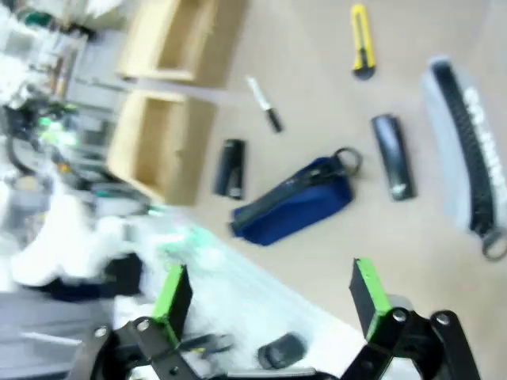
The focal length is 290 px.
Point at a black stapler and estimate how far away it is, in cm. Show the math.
Pixel: (232, 169)
Edge pixels: (218, 168), (244, 169)
Size in pixels = sqrt((244 - 218)^2 + (169 - 168)^2) = 26 px
Physical size ≈ 5.3 cm
Distance from the camera = focal length * physical size / size in pixels = 290 * 5.3 / 26 = 59.1 cm
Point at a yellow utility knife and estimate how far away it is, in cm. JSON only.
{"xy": [361, 39], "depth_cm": 40.3}
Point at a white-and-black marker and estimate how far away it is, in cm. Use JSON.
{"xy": [264, 105], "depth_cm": 53.5}
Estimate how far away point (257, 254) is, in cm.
54.6
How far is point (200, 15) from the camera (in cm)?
68.0
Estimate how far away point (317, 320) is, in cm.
60.8
